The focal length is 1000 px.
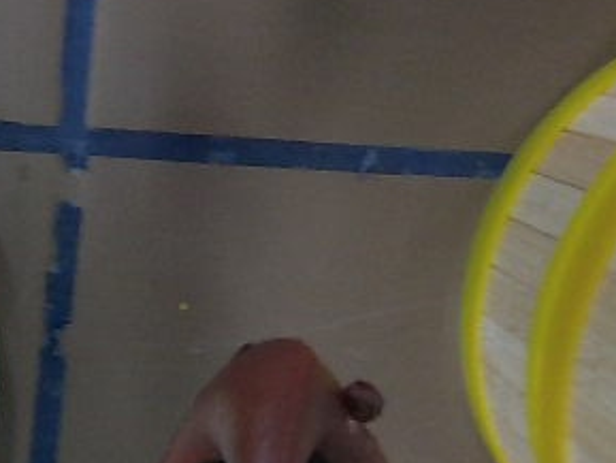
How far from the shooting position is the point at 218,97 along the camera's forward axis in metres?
0.35

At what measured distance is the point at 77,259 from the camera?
357 mm

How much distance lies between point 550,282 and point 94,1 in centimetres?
17.8

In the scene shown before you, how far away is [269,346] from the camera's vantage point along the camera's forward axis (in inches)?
6.93

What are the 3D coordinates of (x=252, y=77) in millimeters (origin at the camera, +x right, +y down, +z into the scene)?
(-20, -55, 354)

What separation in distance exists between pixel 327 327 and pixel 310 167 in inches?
2.51

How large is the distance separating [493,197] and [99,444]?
0.18m

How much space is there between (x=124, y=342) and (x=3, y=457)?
0.208ft

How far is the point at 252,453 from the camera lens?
0.15 metres

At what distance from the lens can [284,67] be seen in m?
0.35

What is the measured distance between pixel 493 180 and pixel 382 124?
50 millimetres

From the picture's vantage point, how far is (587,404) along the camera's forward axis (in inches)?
12.34

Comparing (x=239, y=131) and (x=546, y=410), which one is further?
(x=239, y=131)

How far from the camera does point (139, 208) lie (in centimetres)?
35.7

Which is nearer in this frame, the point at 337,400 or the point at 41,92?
the point at 337,400

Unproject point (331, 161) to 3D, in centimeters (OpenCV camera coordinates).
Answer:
(0.8, -2.6, 36.9)

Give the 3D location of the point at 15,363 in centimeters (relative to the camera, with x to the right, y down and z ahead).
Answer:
(-10.7, 4.9, 36.1)

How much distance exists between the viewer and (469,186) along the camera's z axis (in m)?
0.39

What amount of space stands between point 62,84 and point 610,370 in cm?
19.7

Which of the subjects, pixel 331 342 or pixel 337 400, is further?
pixel 331 342

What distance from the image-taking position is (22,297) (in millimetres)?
355

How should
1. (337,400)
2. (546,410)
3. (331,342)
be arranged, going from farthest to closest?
(331,342) → (546,410) → (337,400)

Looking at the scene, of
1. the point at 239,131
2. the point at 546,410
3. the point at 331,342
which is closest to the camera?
the point at 546,410
